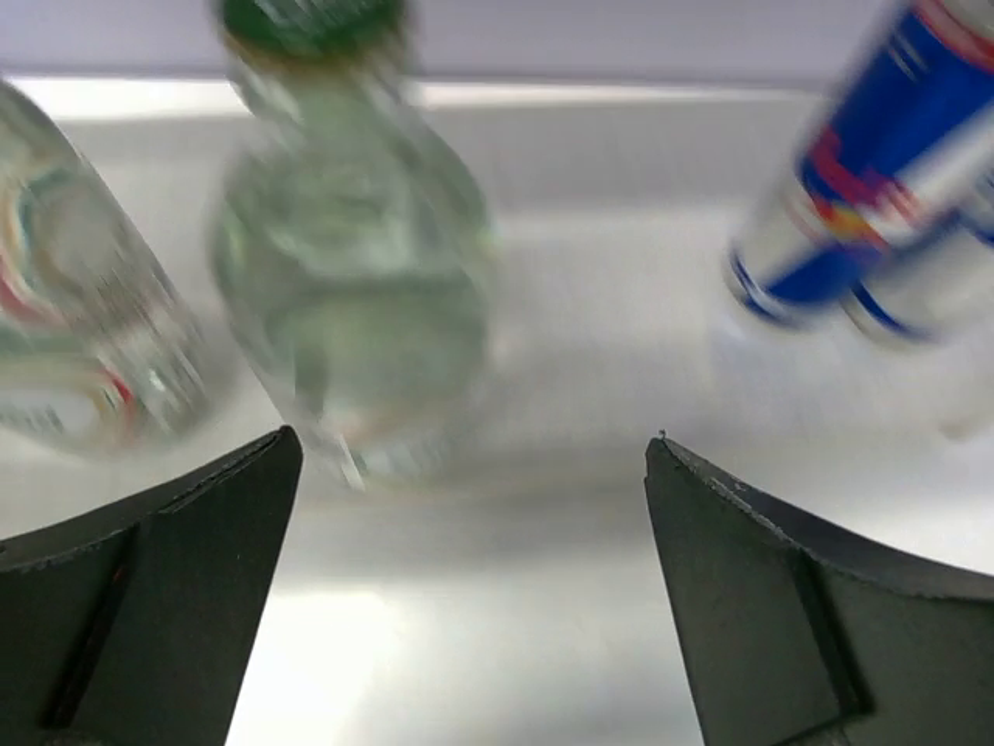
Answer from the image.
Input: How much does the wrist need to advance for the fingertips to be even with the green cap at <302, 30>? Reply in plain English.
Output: Moving straight along its axis, the tool tip reaches the level of the green cap at <302, 30> after 1.5 cm.
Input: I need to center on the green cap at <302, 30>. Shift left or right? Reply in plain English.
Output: Aligning the TCP with the green cap at <302, 30> requires a shift to the left.
